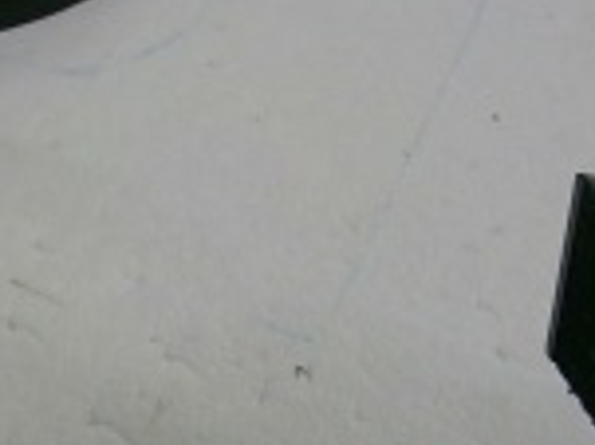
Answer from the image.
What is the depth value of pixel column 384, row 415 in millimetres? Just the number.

160

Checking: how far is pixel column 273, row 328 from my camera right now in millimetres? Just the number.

172

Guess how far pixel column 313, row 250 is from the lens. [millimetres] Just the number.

187

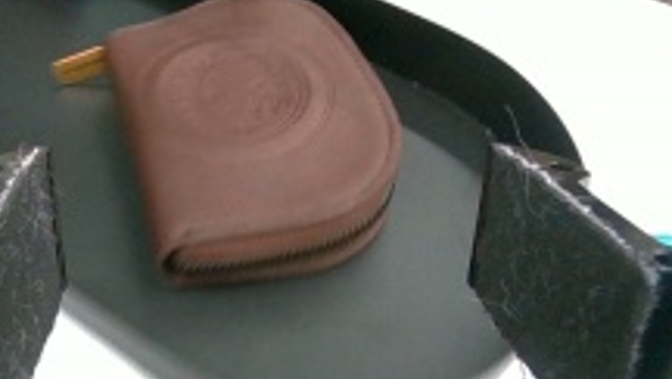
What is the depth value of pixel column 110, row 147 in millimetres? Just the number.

240

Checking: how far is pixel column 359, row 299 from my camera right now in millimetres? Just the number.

212

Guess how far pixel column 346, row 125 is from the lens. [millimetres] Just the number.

215

